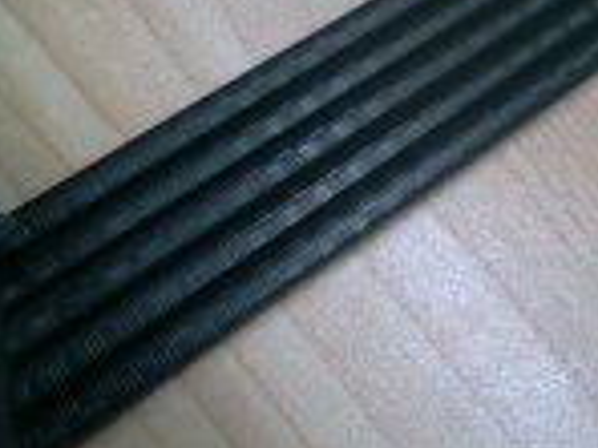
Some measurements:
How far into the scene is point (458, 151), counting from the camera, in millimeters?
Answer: 109 millimeters, roughly.
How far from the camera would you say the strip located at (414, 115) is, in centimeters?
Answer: It's 11.1 centimeters away.
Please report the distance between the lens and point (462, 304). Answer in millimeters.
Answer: It's roughly 106 millimeters from the lens.
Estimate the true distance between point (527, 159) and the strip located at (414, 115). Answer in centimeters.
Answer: Roughly 1.6 centimeters.
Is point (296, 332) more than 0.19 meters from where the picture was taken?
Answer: nope
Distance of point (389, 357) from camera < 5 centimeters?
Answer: nope
